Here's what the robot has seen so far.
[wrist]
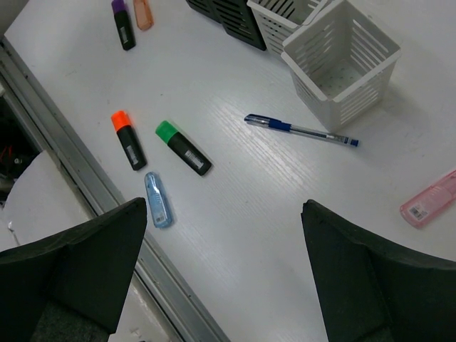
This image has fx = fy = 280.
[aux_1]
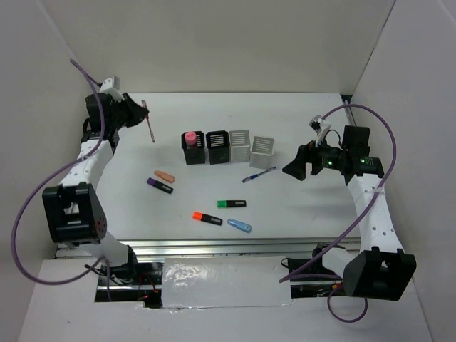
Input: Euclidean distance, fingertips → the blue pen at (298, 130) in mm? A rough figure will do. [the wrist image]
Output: 238mm
